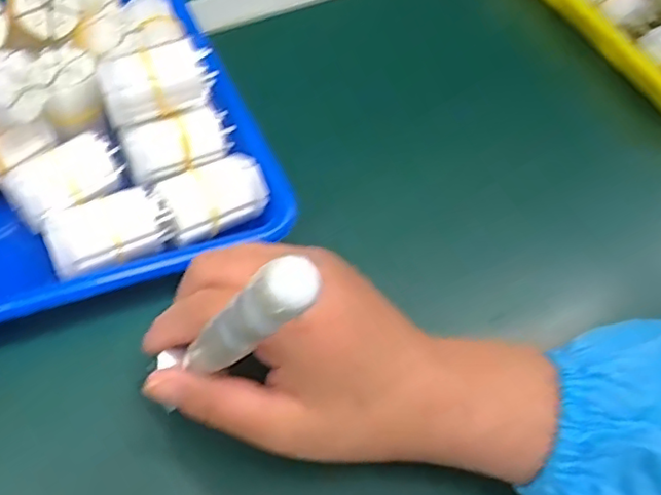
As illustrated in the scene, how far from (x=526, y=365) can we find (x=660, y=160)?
75.0cm

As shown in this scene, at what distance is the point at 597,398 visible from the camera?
0.288 m

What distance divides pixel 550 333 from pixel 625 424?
1.152 meters

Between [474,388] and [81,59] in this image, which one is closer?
[474,388]

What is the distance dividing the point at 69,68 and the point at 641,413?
32.4cm

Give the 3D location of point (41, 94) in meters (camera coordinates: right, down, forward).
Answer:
(-0.159, -0.084, 0.312)

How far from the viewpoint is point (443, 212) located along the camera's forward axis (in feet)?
4.301

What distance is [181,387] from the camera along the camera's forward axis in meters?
0.250

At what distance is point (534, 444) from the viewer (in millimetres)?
280

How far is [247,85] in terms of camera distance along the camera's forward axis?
0.891 metres

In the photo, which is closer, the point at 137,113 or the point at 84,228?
the point at 84,228

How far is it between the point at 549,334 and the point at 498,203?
1.075ft

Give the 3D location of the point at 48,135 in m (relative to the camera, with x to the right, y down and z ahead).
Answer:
(-0.166, -0.066, 0.337)

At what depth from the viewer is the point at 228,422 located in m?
0.251

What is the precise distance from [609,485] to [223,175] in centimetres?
22.3

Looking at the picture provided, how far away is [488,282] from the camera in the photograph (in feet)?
4.471

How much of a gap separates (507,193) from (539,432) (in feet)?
3.174

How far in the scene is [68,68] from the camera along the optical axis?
0.332 m

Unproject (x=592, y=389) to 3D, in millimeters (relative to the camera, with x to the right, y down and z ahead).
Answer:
(106, 58, 292)

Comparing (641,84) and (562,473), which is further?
(641,84)

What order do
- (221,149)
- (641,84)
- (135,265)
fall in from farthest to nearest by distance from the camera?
(641,84) > (221,149) > (135,265)

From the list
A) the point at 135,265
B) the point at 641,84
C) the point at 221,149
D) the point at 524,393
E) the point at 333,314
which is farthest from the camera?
the point at 641,84

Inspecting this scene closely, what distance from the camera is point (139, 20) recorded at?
15.59 inches
